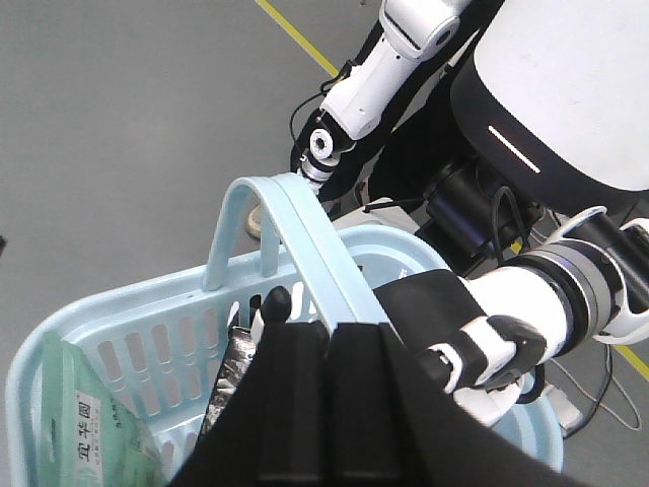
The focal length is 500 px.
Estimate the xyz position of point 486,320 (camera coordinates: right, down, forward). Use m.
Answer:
(0.073, 0.043, 0.227)

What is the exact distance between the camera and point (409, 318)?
227 mm

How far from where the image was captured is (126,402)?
365 millimetres

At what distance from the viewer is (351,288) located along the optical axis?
0.229m

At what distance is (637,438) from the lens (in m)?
1.388

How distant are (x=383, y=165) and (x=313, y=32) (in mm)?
1451

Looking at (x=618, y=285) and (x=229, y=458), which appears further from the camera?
(x=618, y=285)

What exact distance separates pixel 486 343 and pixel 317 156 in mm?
647

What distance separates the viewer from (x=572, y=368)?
64.63 inches

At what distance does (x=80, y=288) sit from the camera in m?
1.127

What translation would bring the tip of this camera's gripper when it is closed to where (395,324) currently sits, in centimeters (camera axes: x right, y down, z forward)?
(3.2, 1.5, 10.5)

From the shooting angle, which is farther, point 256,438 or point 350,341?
point 350,341

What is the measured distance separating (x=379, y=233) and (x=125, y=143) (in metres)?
1.248

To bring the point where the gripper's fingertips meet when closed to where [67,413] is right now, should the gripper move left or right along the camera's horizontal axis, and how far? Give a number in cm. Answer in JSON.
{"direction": "left", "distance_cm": 13.6}

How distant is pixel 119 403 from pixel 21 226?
3.277ft

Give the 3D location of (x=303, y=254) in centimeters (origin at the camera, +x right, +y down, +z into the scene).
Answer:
(-1.0, 1.4, 23.8)

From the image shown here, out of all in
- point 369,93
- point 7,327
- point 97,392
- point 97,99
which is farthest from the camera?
point 97,99

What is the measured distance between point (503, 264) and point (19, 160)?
130.9 centimetres

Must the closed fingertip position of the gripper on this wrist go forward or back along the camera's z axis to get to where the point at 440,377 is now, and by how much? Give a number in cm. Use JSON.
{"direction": "forward", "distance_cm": 7.7}

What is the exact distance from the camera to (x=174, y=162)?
146.5 cm

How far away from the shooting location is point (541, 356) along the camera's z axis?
24.3 cm

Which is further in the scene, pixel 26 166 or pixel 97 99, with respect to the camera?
pixel 97 99

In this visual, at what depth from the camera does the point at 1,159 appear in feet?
4.101

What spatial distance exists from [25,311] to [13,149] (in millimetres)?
470

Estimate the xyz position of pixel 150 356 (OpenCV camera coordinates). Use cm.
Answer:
(-11.9, 9.1, 34.6)

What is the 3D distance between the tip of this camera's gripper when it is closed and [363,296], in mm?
109

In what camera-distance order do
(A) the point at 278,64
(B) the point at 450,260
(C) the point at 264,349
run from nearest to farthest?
(C) the point at 264,349, (B) the point at 450,260, (A) the point at 278,64
